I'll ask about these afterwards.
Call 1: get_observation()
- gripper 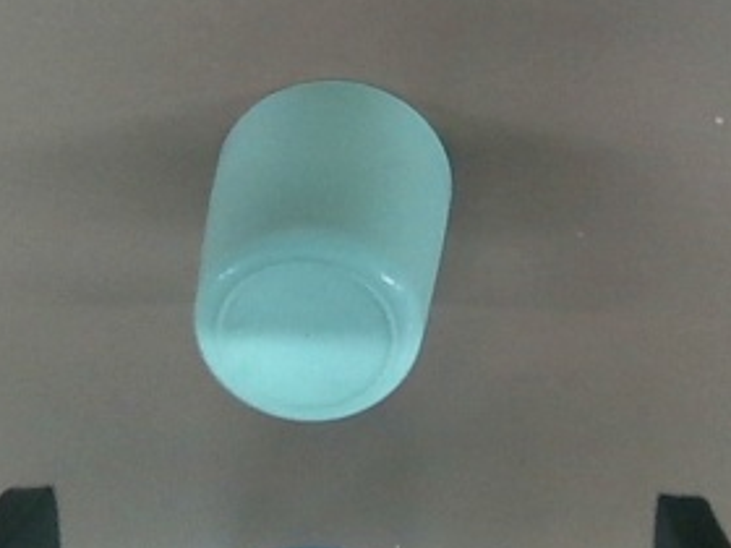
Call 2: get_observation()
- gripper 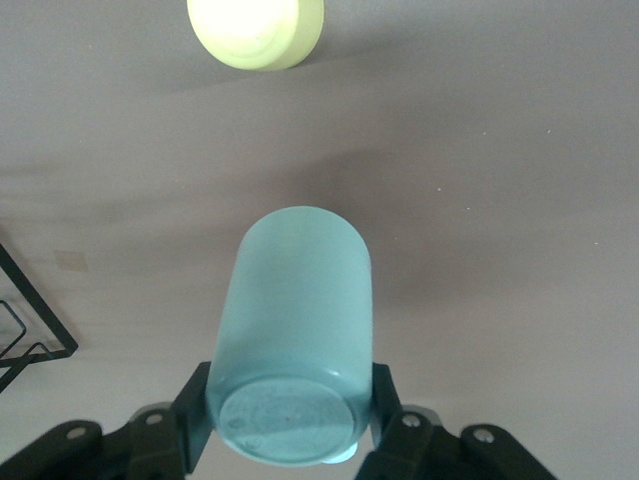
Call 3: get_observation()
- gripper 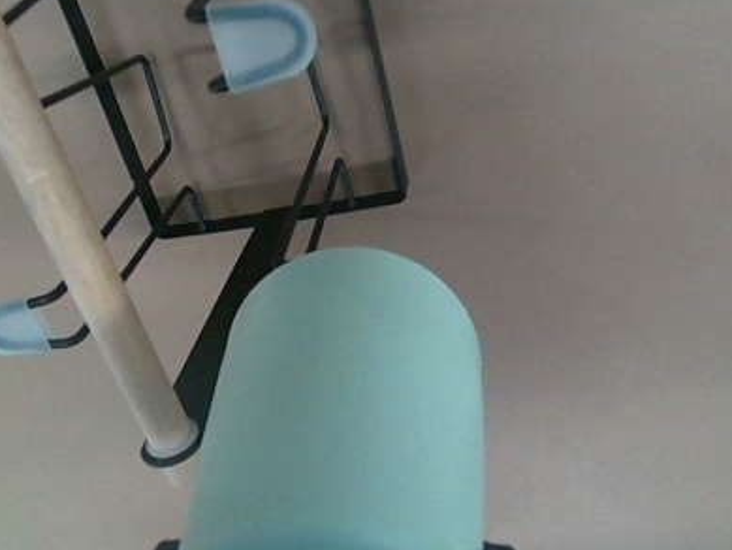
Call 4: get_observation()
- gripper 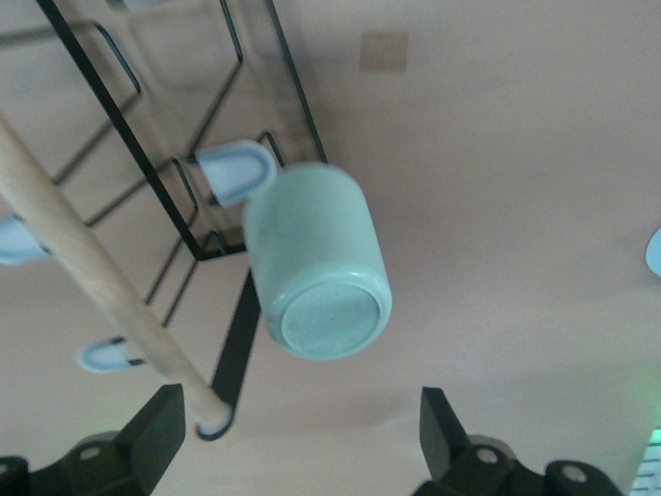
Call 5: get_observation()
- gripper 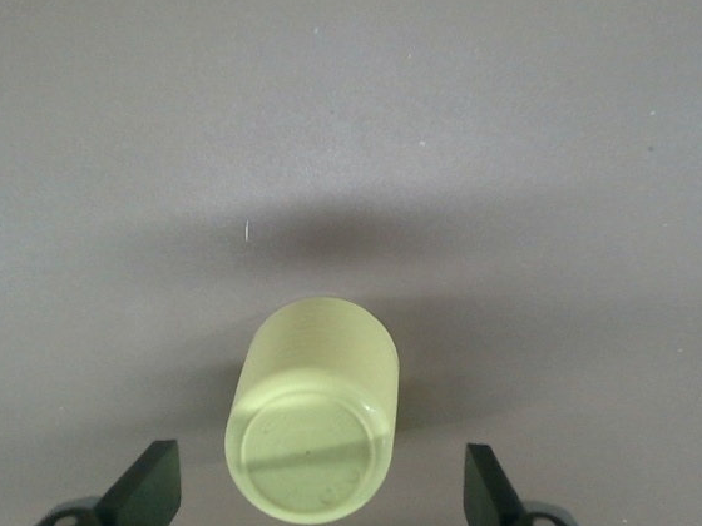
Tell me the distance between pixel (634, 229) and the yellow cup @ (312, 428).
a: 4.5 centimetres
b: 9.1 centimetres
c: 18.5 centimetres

c

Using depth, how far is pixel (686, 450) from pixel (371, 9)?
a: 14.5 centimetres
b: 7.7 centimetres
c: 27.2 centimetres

c

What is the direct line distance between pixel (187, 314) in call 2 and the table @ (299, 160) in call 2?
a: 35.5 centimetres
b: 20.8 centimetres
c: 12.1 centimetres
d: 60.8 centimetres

b

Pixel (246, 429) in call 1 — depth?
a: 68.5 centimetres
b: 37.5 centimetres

b

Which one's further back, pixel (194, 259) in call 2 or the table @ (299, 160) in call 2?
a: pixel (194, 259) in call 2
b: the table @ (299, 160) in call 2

a

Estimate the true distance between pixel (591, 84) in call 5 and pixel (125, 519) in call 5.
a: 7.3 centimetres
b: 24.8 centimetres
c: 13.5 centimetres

b

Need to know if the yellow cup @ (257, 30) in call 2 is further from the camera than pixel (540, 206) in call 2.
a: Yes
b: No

b

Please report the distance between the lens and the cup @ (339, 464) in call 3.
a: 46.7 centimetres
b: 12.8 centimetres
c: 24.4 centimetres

b

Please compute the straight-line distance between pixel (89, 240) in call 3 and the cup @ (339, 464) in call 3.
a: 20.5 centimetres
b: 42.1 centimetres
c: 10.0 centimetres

c

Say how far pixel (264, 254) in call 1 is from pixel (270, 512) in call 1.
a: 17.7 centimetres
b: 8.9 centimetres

a

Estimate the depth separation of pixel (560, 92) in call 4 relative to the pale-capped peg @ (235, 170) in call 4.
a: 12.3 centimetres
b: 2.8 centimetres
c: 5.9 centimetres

a

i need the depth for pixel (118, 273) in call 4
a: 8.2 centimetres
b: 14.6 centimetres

b

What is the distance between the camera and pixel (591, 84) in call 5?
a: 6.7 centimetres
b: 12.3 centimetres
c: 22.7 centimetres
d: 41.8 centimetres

c

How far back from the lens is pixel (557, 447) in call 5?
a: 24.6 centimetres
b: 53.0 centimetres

a

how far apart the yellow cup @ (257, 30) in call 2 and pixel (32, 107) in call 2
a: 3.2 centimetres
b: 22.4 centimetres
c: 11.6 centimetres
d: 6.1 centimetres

b

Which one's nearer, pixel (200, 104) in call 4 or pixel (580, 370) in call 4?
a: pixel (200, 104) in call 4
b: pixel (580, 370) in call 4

a

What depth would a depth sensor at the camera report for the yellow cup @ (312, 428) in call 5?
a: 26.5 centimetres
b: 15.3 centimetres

b

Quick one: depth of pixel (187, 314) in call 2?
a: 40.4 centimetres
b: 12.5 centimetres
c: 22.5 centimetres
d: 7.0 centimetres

a

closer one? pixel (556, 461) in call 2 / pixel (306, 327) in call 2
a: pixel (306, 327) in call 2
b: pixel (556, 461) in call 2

a

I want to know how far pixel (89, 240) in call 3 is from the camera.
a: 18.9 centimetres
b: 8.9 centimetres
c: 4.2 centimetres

a

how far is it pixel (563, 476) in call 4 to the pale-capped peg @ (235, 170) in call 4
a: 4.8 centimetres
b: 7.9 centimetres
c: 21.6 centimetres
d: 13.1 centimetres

d

